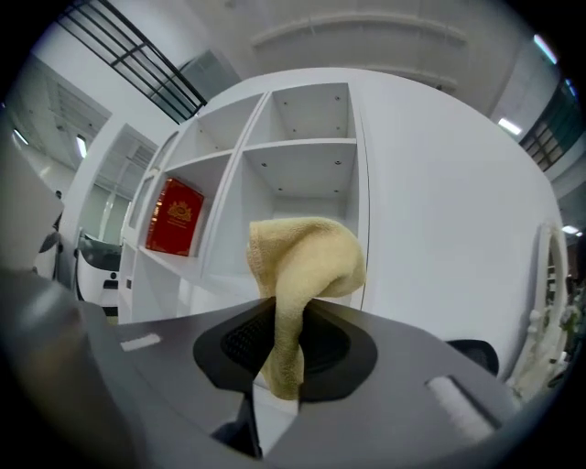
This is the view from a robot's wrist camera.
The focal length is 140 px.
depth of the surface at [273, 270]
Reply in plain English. The distance between the lens and the surface at [273, 270] is 0.108 metres.
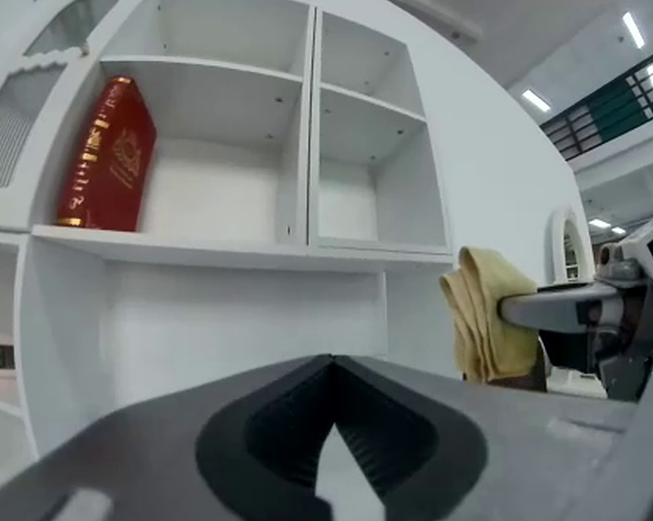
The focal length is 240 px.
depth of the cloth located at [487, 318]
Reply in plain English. The distance between the lens and the cloth located at [487, 318] is 0.192 metres.
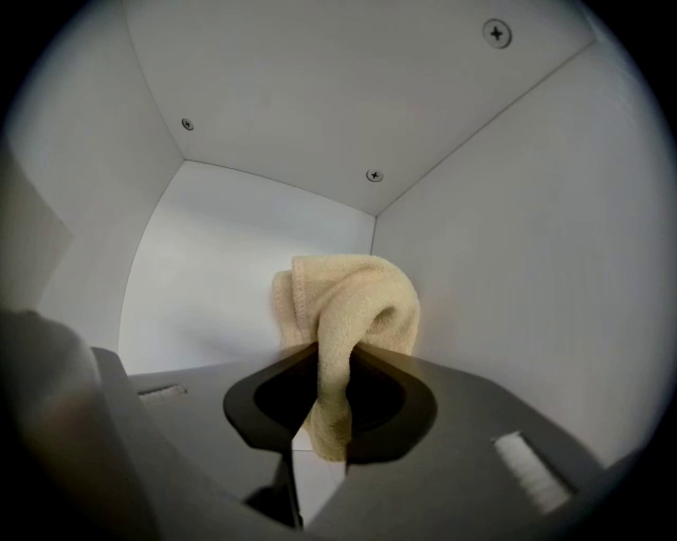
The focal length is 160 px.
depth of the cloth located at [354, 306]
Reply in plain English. The distance between the lens and the cloth located at [354, 306] is 0.094 metres.
